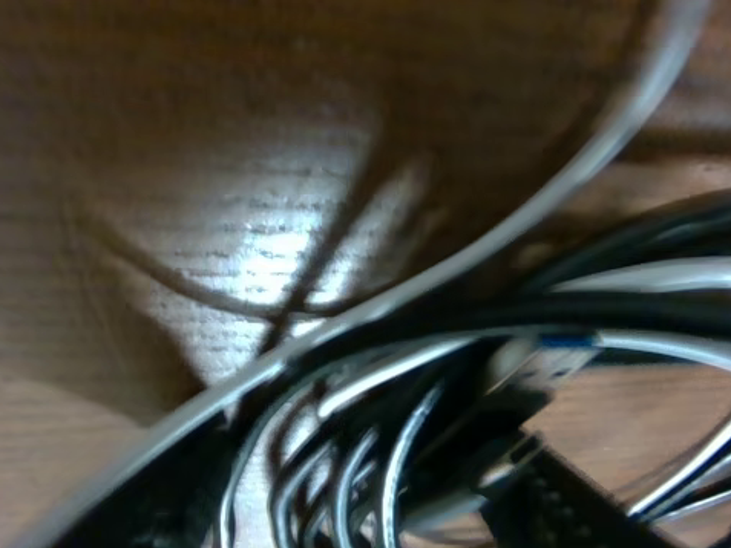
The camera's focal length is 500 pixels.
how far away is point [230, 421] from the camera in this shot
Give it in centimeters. About 9.1 cm.
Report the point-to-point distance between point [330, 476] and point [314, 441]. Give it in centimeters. My estimate is 1.0 cm.
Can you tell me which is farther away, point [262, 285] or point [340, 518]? Point [340, 518] is further.
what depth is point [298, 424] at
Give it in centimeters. Roughly 9.5 cm.
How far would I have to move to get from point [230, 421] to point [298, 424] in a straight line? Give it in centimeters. Close to 1.3 cm.
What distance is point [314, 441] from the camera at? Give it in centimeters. Somewhere near 9.8 cm.
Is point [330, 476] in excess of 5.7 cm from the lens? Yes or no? yes
